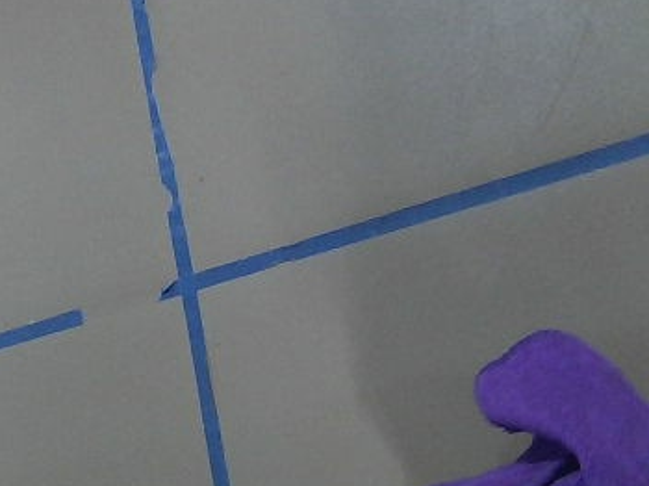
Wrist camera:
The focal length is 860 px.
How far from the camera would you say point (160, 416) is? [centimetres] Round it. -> 47 cm
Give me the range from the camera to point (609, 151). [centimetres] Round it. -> 42 cm
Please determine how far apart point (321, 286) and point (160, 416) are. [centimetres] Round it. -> 12 cm
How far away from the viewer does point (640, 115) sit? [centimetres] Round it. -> 42 cm
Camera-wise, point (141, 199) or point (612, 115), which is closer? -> point (612, 115)
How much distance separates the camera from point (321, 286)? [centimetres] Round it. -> 45 cm
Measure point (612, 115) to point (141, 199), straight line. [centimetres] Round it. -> 26 cm
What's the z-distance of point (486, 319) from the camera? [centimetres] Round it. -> 42 cm
